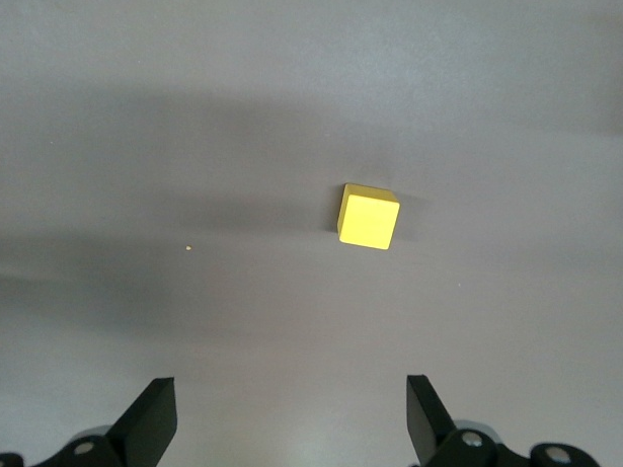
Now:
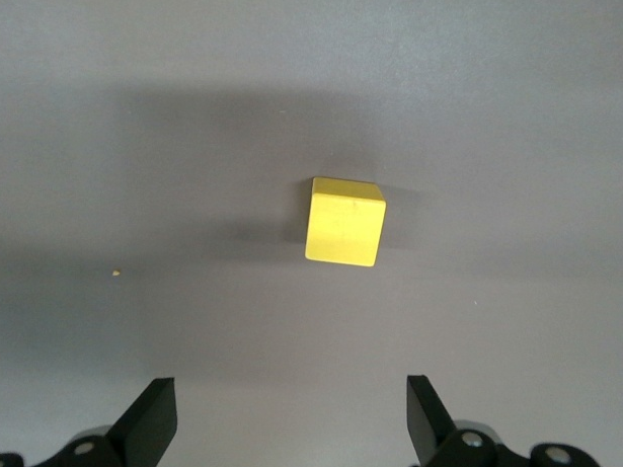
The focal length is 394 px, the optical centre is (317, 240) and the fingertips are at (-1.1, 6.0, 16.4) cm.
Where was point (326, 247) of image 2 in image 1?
[355, 233]
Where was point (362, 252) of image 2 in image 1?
[380, 239]
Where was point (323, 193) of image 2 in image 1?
[355, 195]
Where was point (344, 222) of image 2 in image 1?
[369, 216]
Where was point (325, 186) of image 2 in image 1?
[355, 190]
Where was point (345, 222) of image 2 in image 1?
[370, 216]
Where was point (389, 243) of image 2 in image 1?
[398, 235]
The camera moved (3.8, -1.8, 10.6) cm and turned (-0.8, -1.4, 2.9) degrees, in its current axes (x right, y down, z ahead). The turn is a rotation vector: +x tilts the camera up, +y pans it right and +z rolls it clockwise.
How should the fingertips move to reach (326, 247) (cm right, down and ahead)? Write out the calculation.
In image 1: (355, 233)
Lens distortion: small
Corrected for the turn = (355, 233) rotated by (0.8, 1.4, -2.9) degrees = (364, 225)
Shift in x = 364 - 326 = 38 px
Pixels from centre = 364 - 317 = 47 px
Depth = (focal length × move right - pixels from centre × move ahead) / shift = (394 × 3.8 - 47 × 10.6) / 38 = (1497.2 - 498.2) / 38 = 999 / 38 = 26.3 cm
Right of the camera = (x - centre x) × depth / focal length = (326 - 317) × 26.3 / 394 = 0.6 cm
Down from the camera = (y - centre y) × depth / focal length = (247 - 240) × 26.3 / 394 = 0.5 cm
From the fingertips = (right, down, depth) - fingertips = (0.6, 0.5, 26.3) - (-1.1, 6.0, 16.4) = (1.7, -5.5, 9.9) cm
Would the fingertips close on that exact spot? no
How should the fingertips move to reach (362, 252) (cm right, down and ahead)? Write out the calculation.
In image 1: (380, 239)
Lens distortion: small
Corrected for the turn = (380, 239) rotated by (0.8, 1.4, -2.9) degrees = (390, 230)
Shift in x = 390 - 362 = 28 px
Pixels from centre = 390 - 317 = 73 px
Depth = (focal length × move right - pixels from centre × move ahead) / shift = (394 × 3.8 - 73 × 10.6) / 28 = (1497.2 - 773.8) / 28 = 723.4 / 28 = 25.8 cm
Right of the camera = (x - centre x) × depth / focal length = (362 - 317) × 25.8 / 394 = 2.9 cm
Down from the camera = (y - centre y) × depth / focal length = (252 - 240) × 25.8 / 394 = 0.8 cm
From the fingertips = (right, down, depth) - fingertips = (2.9, 0.8, 25.8) - (-1.1, 6.0, 16.4) = (4.0, -5.2, 9.4) cm
Would the fingertips close on that exact spot? no
